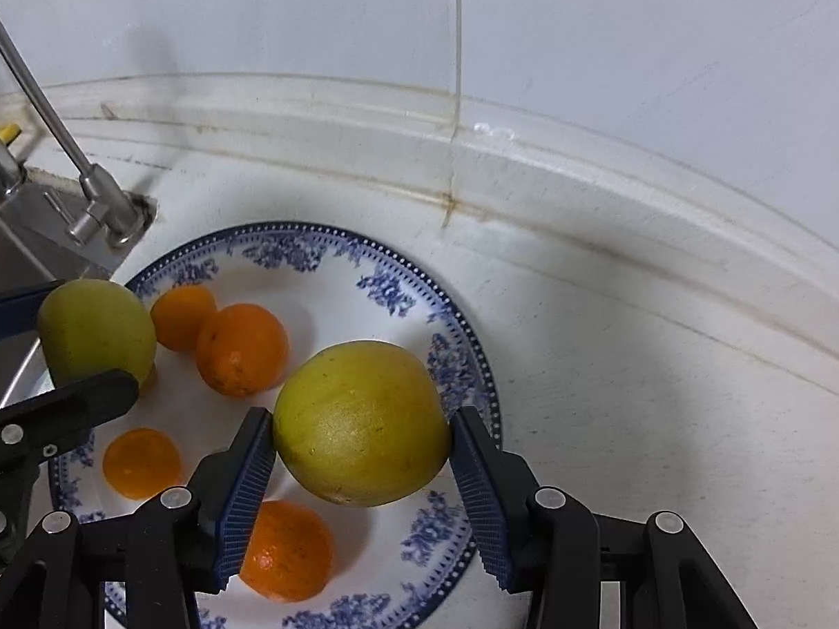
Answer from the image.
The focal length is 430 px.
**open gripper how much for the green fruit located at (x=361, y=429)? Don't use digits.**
Five centimetres

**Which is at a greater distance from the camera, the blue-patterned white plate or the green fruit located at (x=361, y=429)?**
The blue-patterned white plate

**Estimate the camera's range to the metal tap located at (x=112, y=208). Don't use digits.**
Twenty-five centimetres

